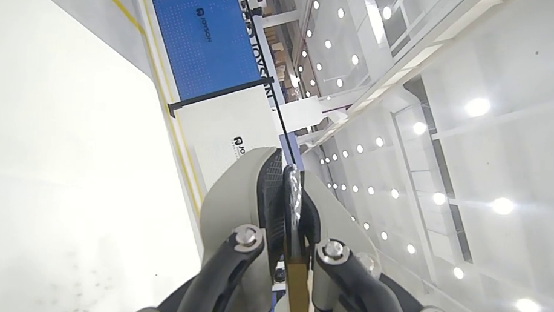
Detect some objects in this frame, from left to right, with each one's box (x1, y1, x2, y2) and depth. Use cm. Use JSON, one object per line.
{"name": "ceiling light", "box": [465, 98, 490, 118], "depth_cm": 420.5}
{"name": "ceiling light", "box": [491, 197, 514, 215], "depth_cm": 415.8}

